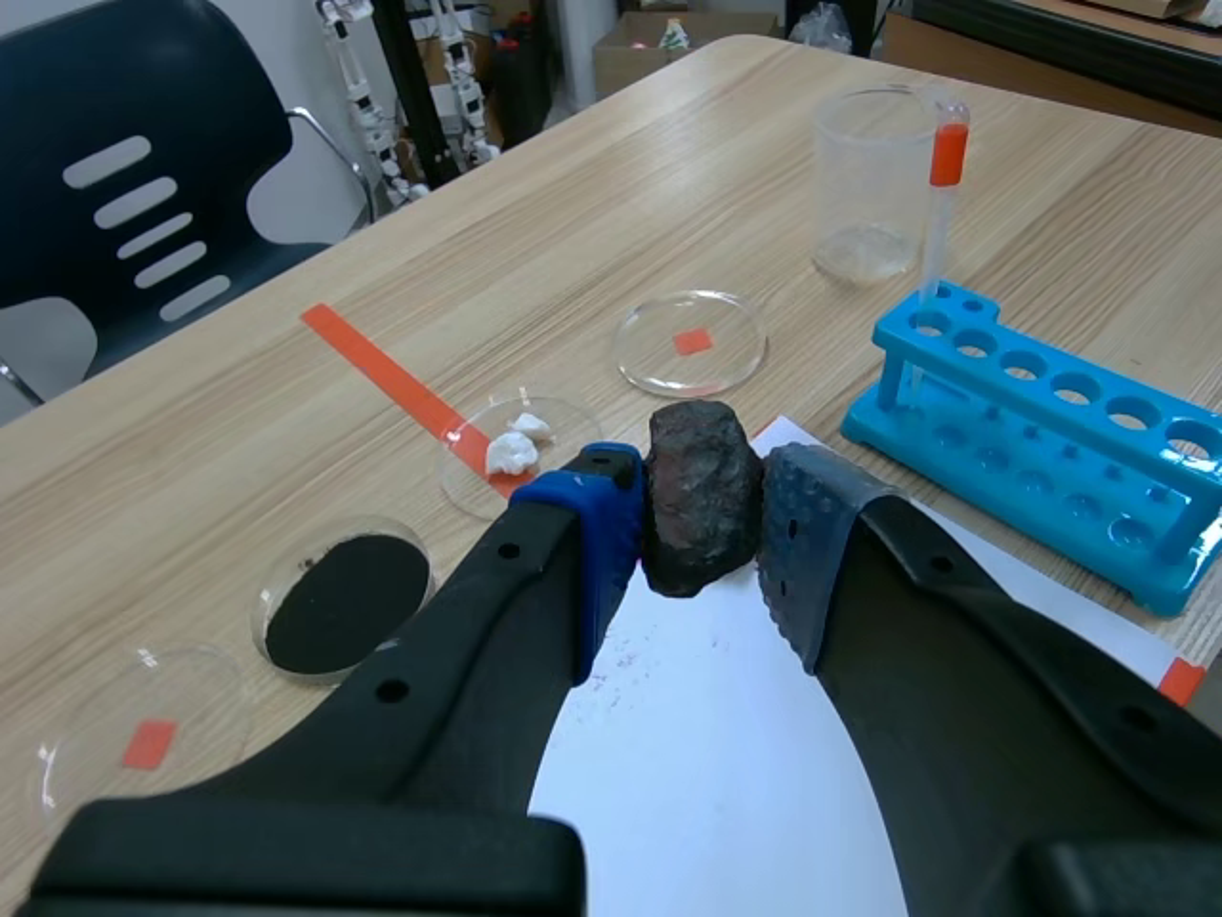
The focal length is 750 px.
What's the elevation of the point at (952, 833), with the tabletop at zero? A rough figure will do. It's 20 cm up.
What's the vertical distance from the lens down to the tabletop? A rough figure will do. The camera is at 30 cm.
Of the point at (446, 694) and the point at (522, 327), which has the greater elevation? The point at (446, 694) is higher.
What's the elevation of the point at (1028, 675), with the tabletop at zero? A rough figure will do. It's 22 cm up.
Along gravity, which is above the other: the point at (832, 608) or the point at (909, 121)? It's the point at (832, 608).
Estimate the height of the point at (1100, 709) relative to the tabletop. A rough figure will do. It's 23 cm up.
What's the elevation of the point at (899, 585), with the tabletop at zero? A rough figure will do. Its height is 21 cm.
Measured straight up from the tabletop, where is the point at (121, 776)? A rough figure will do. Its height is 0 cm.
